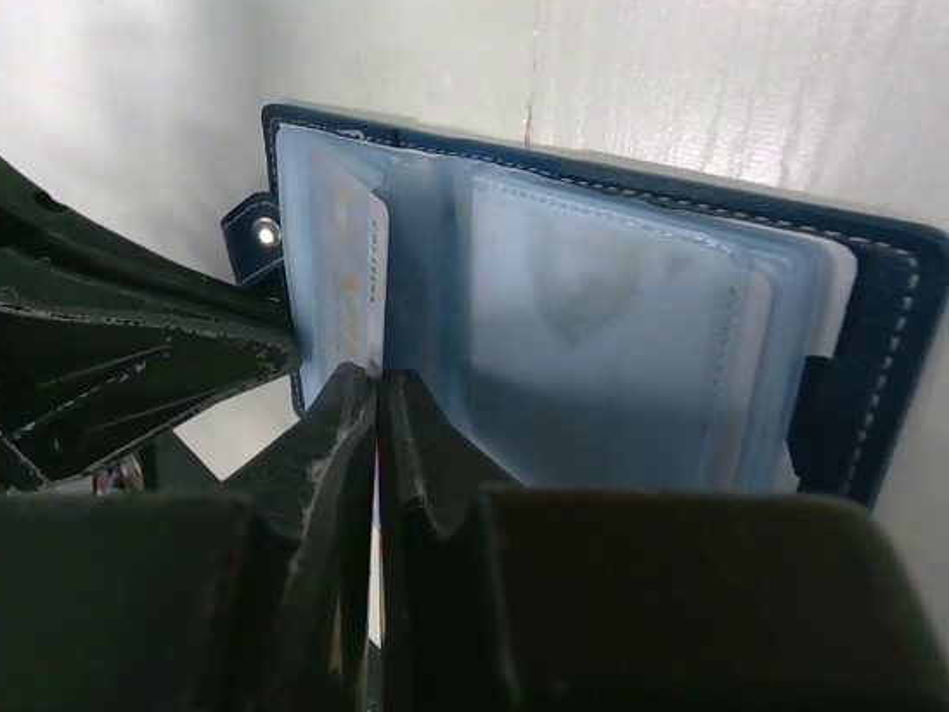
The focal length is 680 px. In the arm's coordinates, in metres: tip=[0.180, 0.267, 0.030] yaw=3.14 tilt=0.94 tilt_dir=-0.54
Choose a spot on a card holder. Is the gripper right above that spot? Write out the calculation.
Card holder: pixel (854, 394)
Spot straight below the gripper: (440, 351)
Error right in the picture ~ 0.079 m
Error up in the picture ~ 0.026 m (measured parallel to the ground, though from here the point appears below the landing spot)
Picture right, in the arm's axes = (cos(yaw), sin(yaw)) = (cos(3.14), sin(3.14)) = (-1.000, 0.002)
Picture up, in the arm's axes = (-sin(yaw), cos(yaw)) = (-0.002, -1.000)
Move = error right * picture right + error up * picture up = 0.079 * (-1.000, 0.002) + 0.026 * (-0.002, -1.000) = (-0.079, -0.026) m
New position = tip + move = (0.180, 0.267) + (-0.079, -0.026) = (0.101, 0.241) m
Length of the move = sqrt((-0.079)**2 + (-0.026)**2) = 0.083 m
Lined up (within 0.02 m)? 0.083 >= 0.02, so no
